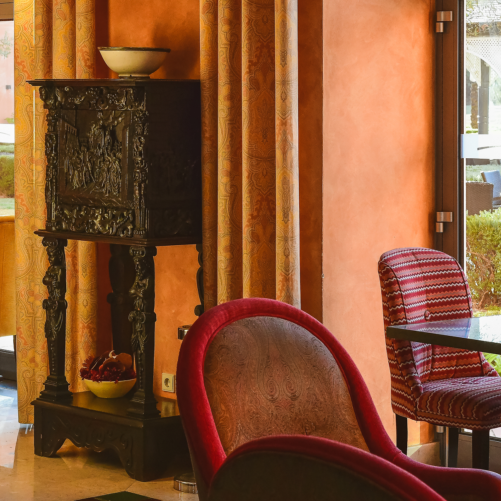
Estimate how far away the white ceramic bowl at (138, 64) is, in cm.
549.6
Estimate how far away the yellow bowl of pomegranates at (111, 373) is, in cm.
564.1
